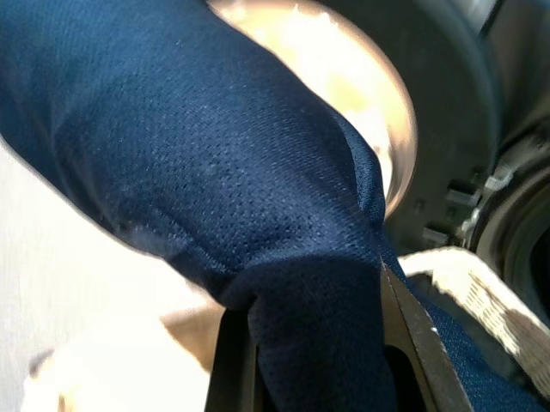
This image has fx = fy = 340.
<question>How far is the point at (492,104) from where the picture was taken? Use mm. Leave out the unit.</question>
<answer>267</answer>
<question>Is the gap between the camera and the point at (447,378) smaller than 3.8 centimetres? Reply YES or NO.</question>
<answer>NO</answer>
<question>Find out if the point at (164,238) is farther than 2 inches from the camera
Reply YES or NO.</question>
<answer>YES</answer>
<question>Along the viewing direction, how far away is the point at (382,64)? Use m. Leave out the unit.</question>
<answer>0.267</answer>
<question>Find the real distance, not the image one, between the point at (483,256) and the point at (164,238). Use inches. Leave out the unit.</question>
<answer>16.7</answer>
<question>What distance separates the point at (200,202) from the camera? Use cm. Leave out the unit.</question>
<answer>7.6</answer>
